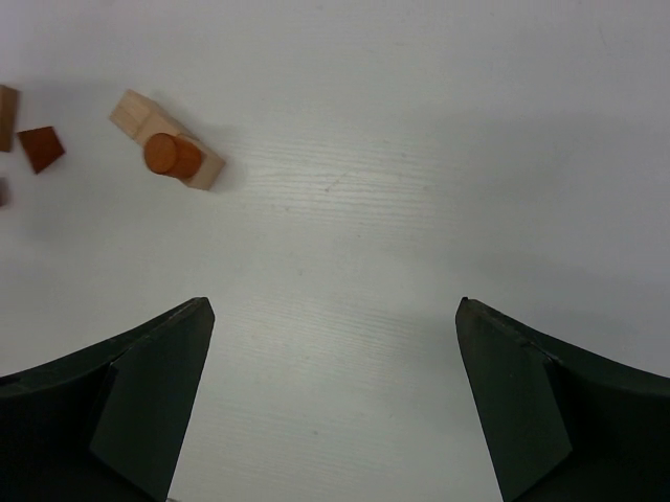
gripper right or left of the red-brown block at pixel 40,143?
A. left
B. right
B
right or left: where does the round reddish-brown cylinder block at pixel 171,156 have to go to get to the red-brown block at pixel 40,143?
A. left
B. right
A
Is 11 cm of forward travel enough to carry the fingertips beyond the point where they line up with the round reddish-brown cylinder block at pixel 171,156?
A. No
B. Yes
A
